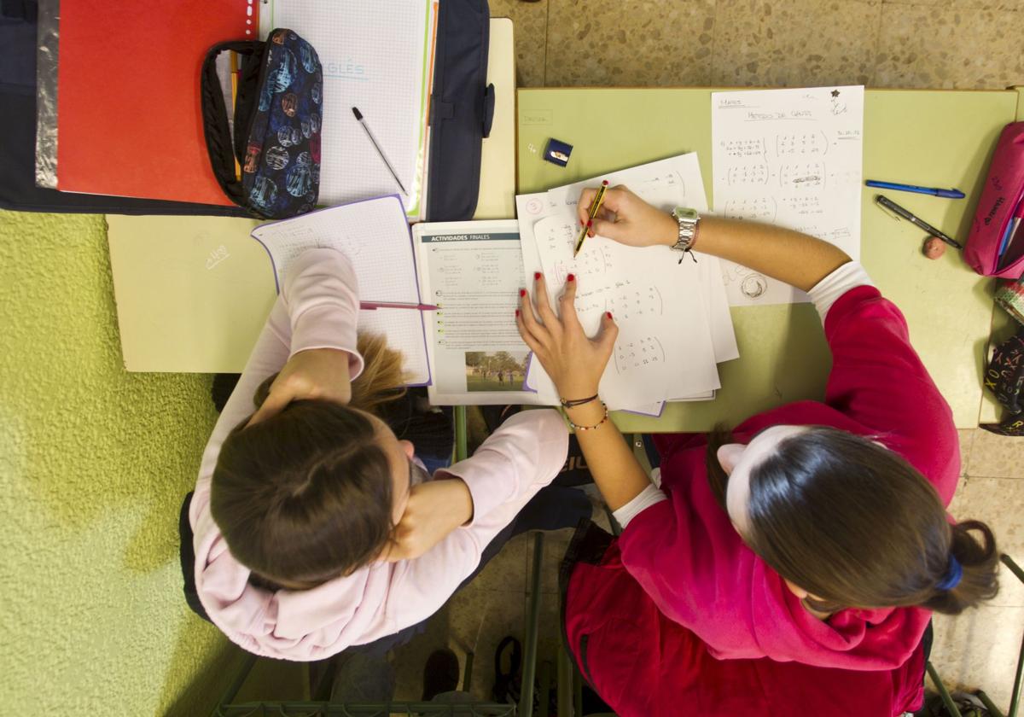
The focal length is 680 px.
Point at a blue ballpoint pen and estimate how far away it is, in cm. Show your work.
Location: (916, 189)
Opposite edges: (864, 183), (963, 195)
Size in pixels = √((963 − 864)² + (195 − 183)²) = 100 px
Actual size ≈ 14.2 cm
Distance = focal length × actual size / size in pixels = 680 × 14.2 / 100 = 96.6 cm
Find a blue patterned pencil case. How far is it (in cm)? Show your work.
Location: (267, 125)
Opposite edges: (267, 37), (270, 217)
Size in pixels = √((270 − 267)² + (217 − 37)²) = 180 px
Actual size ≈ 22.0 cm
Distance = focal length × actual size / size in pixels = 680 × 22.0 / 180 = 83.1 cm
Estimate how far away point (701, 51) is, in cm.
135.5
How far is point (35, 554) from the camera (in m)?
0.875
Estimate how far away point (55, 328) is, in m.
0.920
